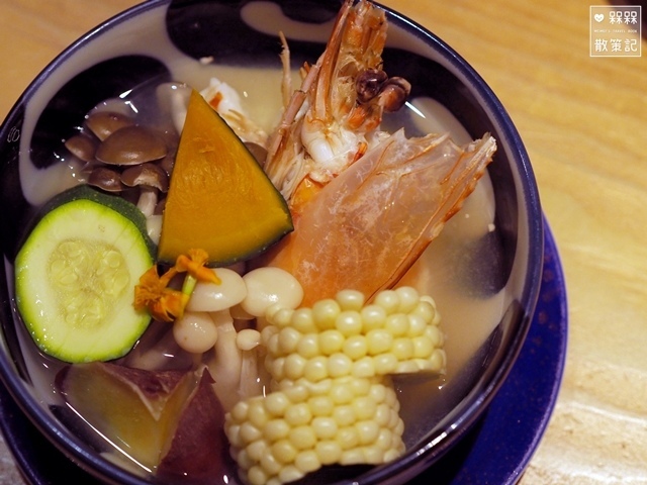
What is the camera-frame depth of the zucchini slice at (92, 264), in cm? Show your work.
Edges: (81, 185), (81, 363)
Real span across the line of sight ≈ 5.0 cm
Apparent span = 363 - 185 = 178 px
Focal length ≈ 1680 px
Distance from the camera = focal length * real span / apparent span = 1680 * 5.0 / 178 = 47.2 cm
